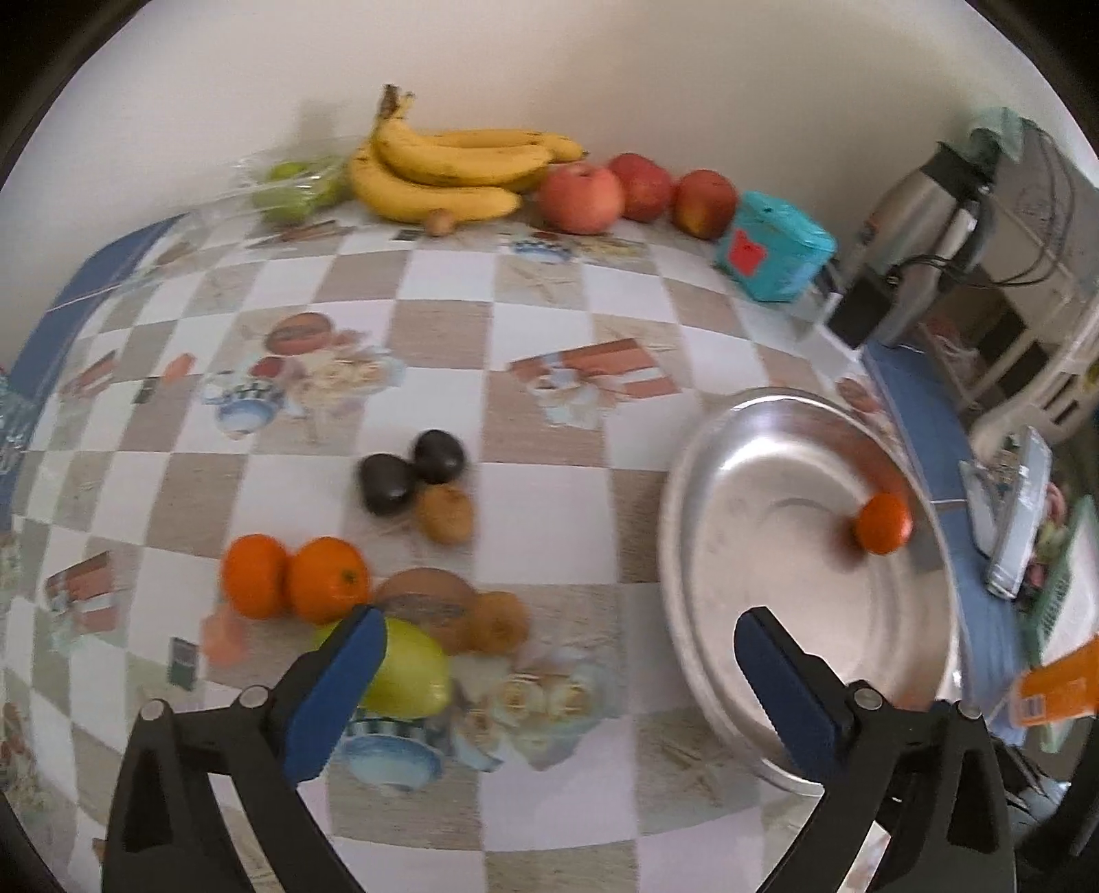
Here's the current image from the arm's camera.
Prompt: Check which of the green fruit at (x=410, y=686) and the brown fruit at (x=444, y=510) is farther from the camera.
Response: brown fruit

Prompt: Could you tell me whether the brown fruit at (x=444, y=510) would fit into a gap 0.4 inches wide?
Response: no

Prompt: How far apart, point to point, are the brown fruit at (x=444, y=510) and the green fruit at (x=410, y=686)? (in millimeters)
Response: 74

